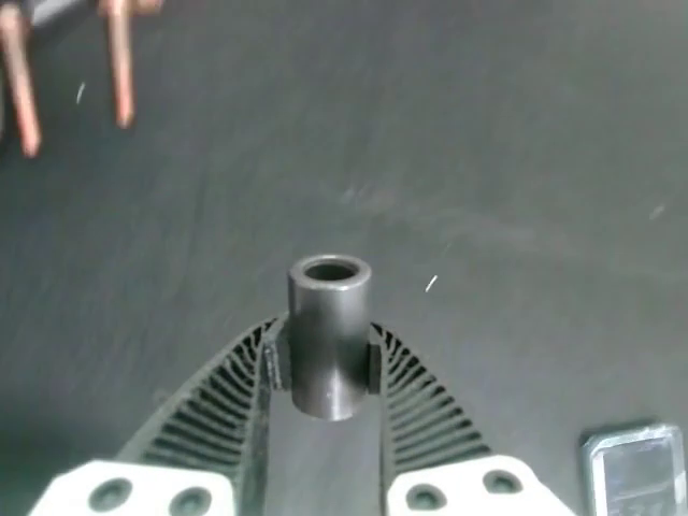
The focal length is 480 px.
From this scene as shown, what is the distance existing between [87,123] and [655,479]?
1.539ft

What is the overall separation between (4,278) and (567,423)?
37.5 centimetres

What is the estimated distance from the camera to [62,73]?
28.7 centimetres

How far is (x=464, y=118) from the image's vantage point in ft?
1.18

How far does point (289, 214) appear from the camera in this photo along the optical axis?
0.32 meters

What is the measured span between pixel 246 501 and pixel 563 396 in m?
0.34

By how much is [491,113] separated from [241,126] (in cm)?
18.5

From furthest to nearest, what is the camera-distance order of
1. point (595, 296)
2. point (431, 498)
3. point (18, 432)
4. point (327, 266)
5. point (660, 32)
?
point (660, 32), point (595, 296), point (18, 432), point (327, 266), point (431, 498)

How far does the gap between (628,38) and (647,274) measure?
201mm

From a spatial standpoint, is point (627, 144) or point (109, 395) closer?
point (109, 395)

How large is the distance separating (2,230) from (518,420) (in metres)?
0.35

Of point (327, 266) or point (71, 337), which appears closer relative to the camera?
point (327, 266)

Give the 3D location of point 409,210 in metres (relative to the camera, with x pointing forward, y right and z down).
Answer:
(0.338, 0.036, -0.034)

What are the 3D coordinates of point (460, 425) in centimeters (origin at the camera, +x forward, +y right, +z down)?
(8.8, 1.9, 3.0)

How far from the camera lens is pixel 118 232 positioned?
11.26 inches

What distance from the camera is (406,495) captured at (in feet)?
0.23

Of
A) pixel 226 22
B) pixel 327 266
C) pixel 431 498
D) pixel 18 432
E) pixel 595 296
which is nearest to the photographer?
pixel 431 498

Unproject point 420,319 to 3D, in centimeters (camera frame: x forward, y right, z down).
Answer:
(33.3, 4.4, 4.2)

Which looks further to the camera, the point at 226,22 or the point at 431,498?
the point at 226,22

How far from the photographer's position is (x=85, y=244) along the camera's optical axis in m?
0.28

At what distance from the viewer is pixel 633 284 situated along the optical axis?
0.39 m

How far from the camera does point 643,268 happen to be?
0.39 m

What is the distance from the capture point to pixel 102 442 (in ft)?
0.90
